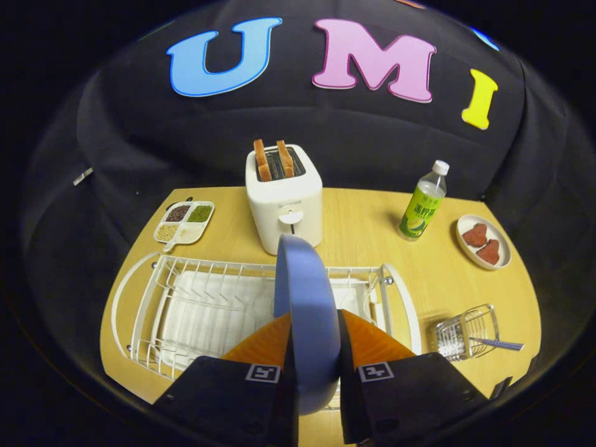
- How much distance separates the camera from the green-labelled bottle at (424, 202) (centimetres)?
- Depth: 33.9 centimetres.
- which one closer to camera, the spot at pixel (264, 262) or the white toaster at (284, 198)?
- The closer one is the white toaster at (284, 198).
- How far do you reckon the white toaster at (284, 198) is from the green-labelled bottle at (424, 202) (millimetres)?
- Close to 266 millimetres.
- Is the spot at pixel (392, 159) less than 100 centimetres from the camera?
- Yes
